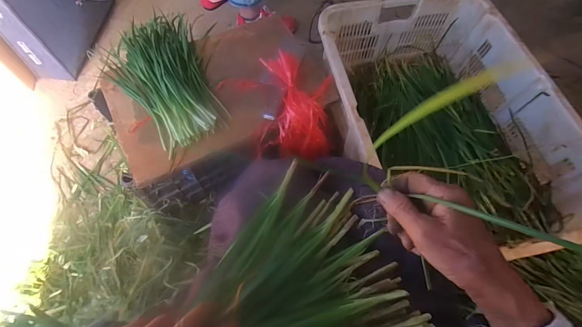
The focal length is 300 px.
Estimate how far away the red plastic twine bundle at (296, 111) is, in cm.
75.8
